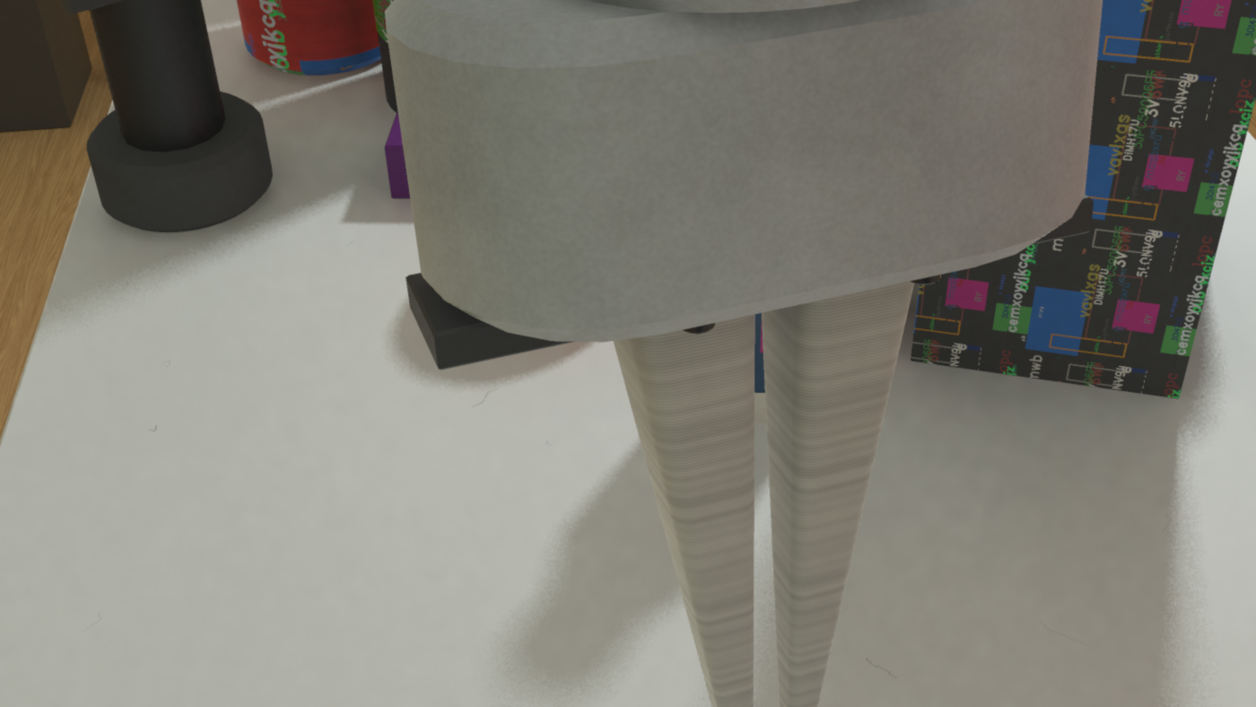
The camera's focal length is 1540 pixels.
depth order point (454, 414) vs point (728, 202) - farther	Point (454, 414)
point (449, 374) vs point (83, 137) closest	Point (449, 374)
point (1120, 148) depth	54 cm
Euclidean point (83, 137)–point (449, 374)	153 cm
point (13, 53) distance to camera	193 cm
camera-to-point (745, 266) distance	20 cm
